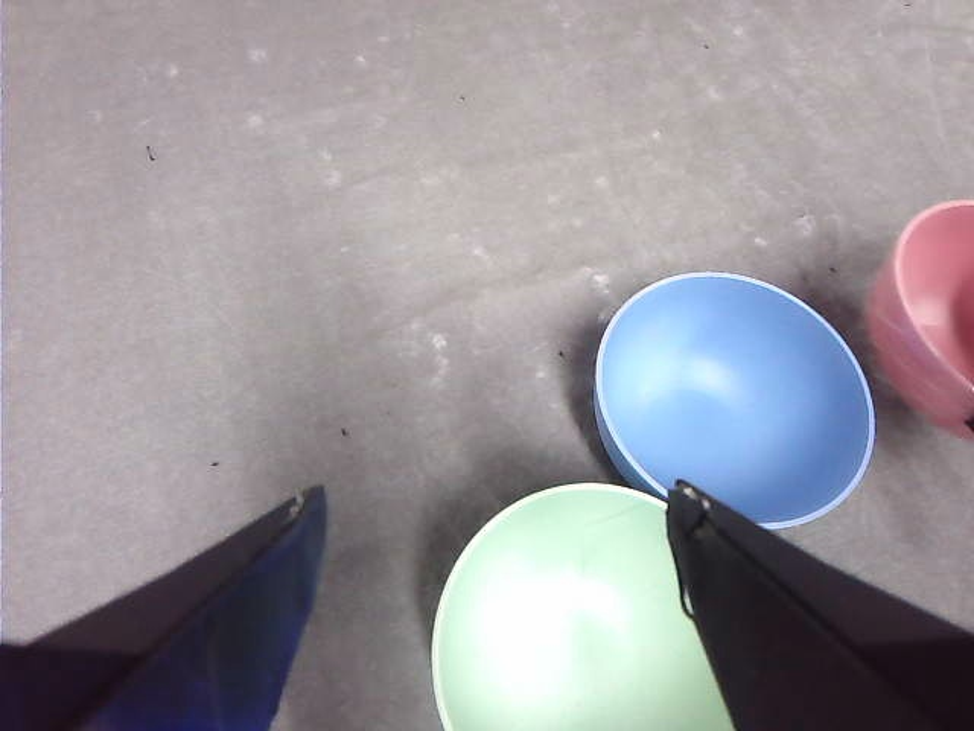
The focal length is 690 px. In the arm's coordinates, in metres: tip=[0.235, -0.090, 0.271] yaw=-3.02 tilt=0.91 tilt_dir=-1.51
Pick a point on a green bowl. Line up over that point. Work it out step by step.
Green bowl: pixel (579, 617)
Spot straight below the gripper: (466, 671)
Offset right in the image ≈ 0.061 m
Offset up in the image ≈ 0.032 m
Image right, in the arm's axes = (cos(yaw), sin(yaw)) = (cos(-3.02), sin(-3.02)) = (-0.993, -0.121)
Image up, in the arm's axes = (-sin(yaw), cos(yaw)) = (0.121, -0.993)
Move = offset right × image right + offset up × image up = 0.061 × (-0.993, -0.121) + 0.032 × (0.121, -0.993) = (-0.057, -0.039) m
New position = tip + move = (0.235, -0.090) + (-0.057, -0.039) = (0.178, -0.129) m
Length of the move = √((-0.057)² + (-0.039)²) = 0.069 m
Lined up before the move (within 0.02 m)? 0.069 ≥ 0.02, so no
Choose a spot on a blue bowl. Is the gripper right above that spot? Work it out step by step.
Blue bowl: pixel (734, 393)
Spot straight below the gripper: (466, 671)
Offset right in the image ≈ 0.169 m
Offset up in the image ≈ 0.168 m
Image right, in the arm's axes = (cos(yaw), sin(yaw)) = (cos(-3.02), sin(-3.02)) = (-0.993, -0.121)
Image up, in the arm's axes = (-sin(yaw), cos(yaw)) = (0.121, -0.993)
Move = offset right × image right + offset up × image up = 0.169 × (-0.993, -0.121) + 0.168 × (0.121, -0.993) = (-0.147, -0.187) m
New position = tip + move = (0.235, -0.090) + (-0.147, -0.187) = (0.088, -0.277) m
Length of the move = √((-0.147)² + (-0.187)²) = 0.238 m
Lined up (within 0.02 m)? 0.238 ≥ 0.02, so no
